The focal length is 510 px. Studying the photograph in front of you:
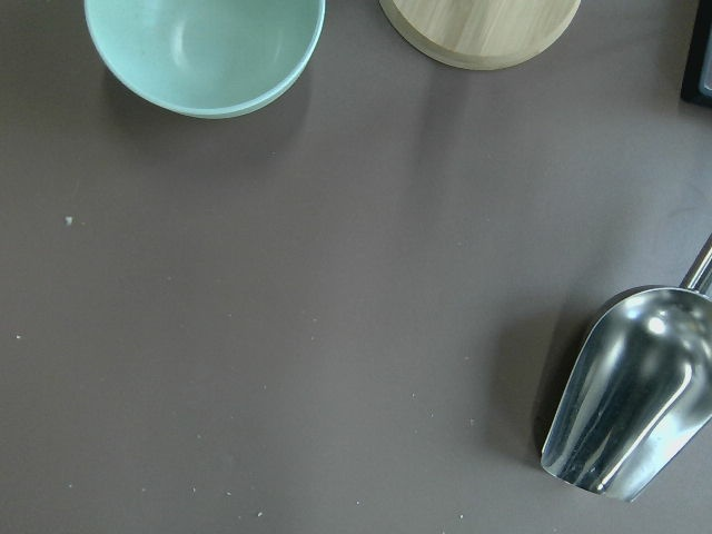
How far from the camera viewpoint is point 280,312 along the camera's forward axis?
1.124ft

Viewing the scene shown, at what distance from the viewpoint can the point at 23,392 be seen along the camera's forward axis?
1.087 ft

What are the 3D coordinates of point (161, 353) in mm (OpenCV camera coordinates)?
(-128, 58, 337)

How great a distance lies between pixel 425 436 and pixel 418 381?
3.7 centimetres

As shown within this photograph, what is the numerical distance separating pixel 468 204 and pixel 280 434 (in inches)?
7.86

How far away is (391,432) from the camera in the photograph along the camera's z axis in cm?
34.4

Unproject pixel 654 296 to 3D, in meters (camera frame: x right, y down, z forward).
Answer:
(0.187, 0.020, 0.324)

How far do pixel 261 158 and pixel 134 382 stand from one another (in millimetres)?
169

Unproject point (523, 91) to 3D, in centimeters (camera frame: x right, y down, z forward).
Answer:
(11.5, -12.1, 35.7)

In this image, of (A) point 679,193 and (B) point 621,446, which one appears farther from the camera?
(A) point 679,193

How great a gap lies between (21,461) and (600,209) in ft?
1.377

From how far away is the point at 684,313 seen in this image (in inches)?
12.84

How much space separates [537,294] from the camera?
353 millimetres

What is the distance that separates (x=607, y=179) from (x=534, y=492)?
22.1 cm

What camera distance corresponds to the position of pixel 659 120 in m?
0.362

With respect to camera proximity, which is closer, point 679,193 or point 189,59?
point 189,59

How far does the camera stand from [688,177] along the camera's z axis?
36.2 centimetres

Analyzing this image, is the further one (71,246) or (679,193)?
(679,193)

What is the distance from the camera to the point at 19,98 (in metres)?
0.338

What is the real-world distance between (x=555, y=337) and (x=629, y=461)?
89mm

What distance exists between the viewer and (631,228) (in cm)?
35.8
